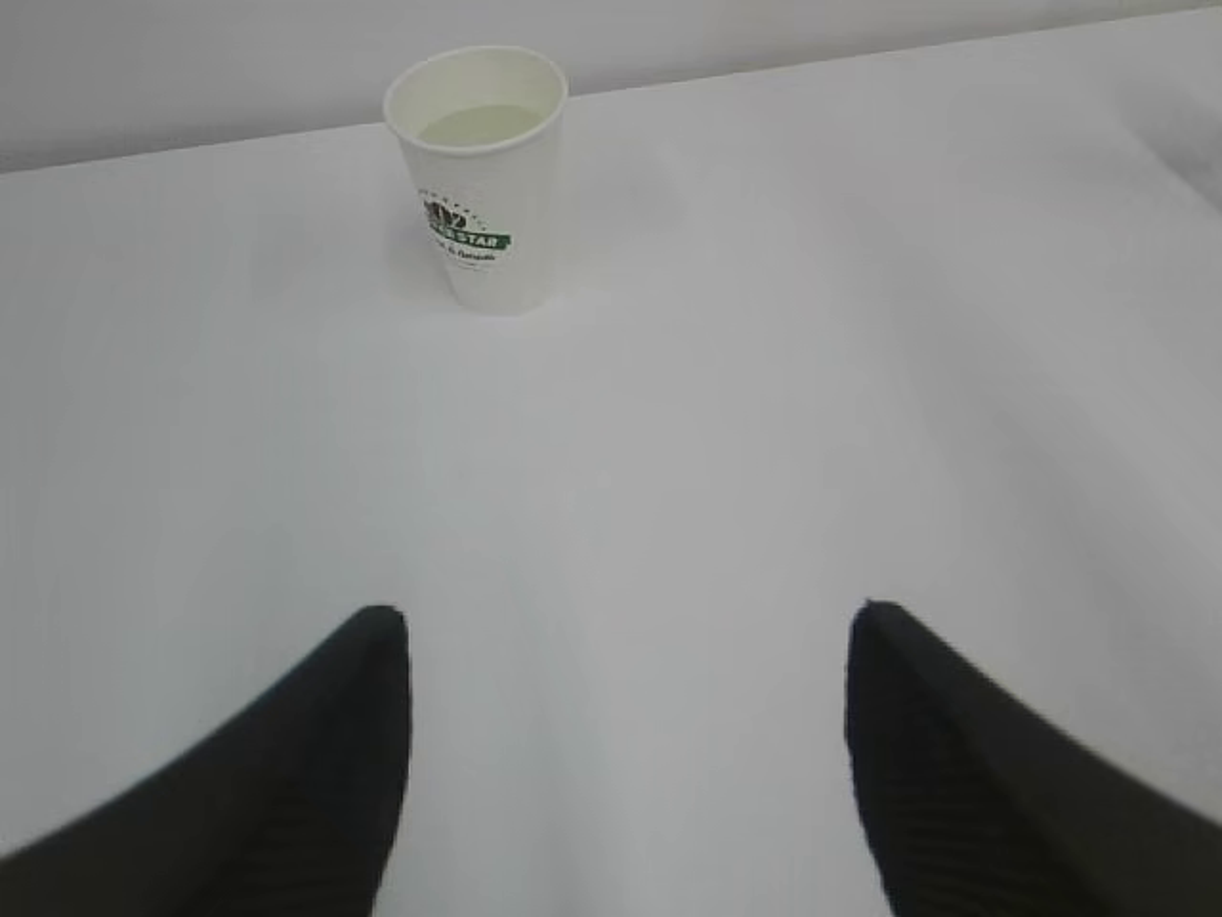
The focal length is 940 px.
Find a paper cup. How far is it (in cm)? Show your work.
Location: (482, 174)
Opposite edges: (476, 46), (476, 310)
Span in the image = 310 - 46 = 264 px
Actual span ~ 13.2 cm
Depth = focal length * actual span / span in the image = 940 * 13.2 / 264 = 47.0 cm
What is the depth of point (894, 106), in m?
0.634
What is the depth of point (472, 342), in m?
0.498
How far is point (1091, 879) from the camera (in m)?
0.067
